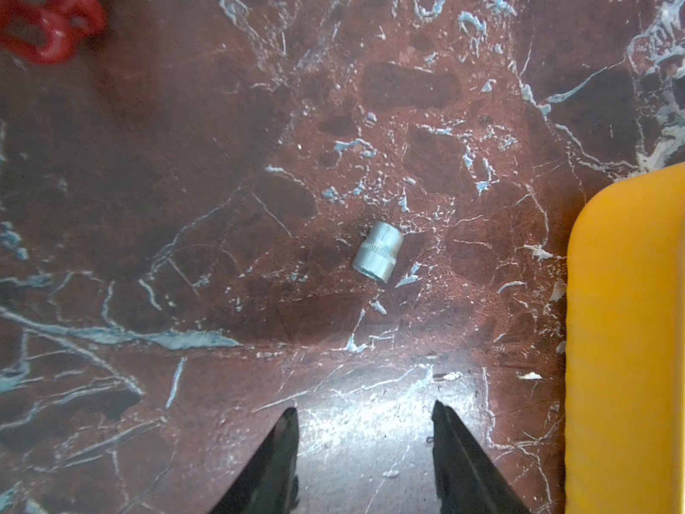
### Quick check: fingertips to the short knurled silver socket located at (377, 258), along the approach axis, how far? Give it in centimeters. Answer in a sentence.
Along the tool axis, the short knurled silver socket located at (377, 258) sits beyond the tool tip by 5.2 cm.

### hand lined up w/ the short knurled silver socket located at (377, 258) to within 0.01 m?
Nope

